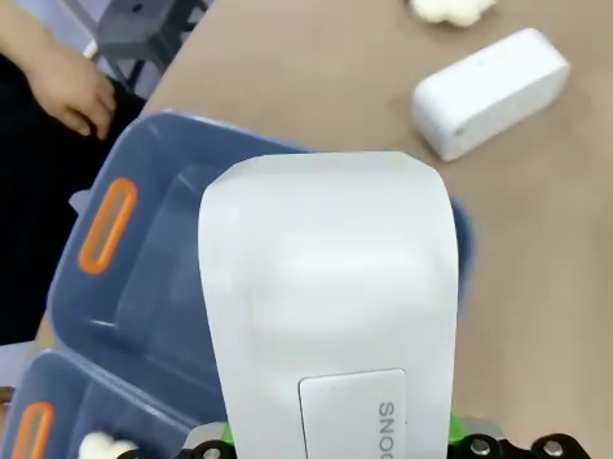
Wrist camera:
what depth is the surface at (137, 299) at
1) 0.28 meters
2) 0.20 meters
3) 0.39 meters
3)
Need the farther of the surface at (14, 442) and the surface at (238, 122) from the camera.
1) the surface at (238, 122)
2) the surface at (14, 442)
1)
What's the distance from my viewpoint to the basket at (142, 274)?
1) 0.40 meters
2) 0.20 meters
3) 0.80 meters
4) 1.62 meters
1)
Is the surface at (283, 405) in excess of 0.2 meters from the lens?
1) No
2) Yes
1)
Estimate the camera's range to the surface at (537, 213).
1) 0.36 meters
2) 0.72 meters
1)
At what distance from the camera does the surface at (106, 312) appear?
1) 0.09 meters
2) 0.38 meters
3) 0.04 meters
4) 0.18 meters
2)
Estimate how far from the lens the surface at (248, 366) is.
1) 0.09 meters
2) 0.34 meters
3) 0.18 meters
1)
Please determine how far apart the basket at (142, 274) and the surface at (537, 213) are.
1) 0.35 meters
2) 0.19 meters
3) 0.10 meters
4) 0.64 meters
1)
